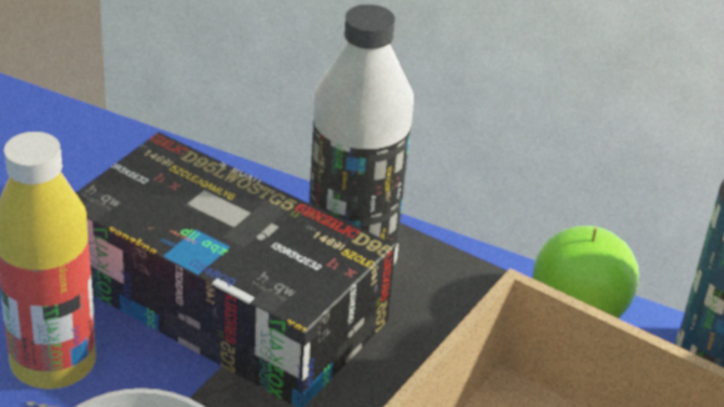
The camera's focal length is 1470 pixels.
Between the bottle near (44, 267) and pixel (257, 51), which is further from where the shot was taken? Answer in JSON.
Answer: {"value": "pixel (257, 51)"}
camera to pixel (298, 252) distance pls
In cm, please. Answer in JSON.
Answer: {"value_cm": 89.0}
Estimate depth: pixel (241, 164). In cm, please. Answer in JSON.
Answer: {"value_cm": 106.5}
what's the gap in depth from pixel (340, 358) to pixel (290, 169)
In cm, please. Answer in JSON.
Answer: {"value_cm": 61.9}
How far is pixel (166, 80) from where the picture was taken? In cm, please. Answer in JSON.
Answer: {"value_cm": 152.5}
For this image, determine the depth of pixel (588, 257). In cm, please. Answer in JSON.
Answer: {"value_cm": 91.4}
